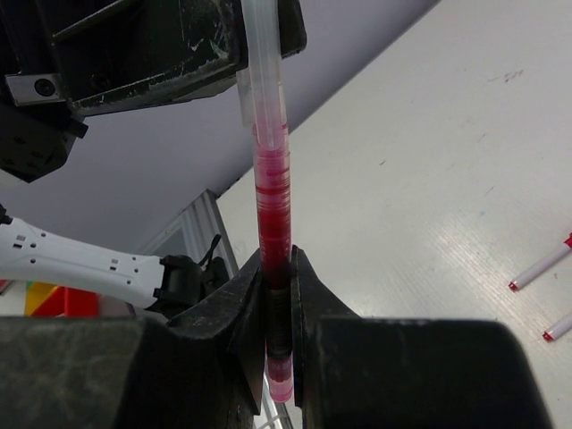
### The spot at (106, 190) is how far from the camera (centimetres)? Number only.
71.5

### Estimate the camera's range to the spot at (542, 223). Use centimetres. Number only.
39.4

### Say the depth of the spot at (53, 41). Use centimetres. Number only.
10.9

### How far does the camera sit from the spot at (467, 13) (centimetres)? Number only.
60.1

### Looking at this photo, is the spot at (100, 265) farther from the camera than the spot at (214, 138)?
No.

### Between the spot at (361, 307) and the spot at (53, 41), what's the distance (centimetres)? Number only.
43.9

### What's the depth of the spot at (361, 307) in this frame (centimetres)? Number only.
47.2

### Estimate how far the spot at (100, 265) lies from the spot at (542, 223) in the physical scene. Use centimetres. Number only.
53.4

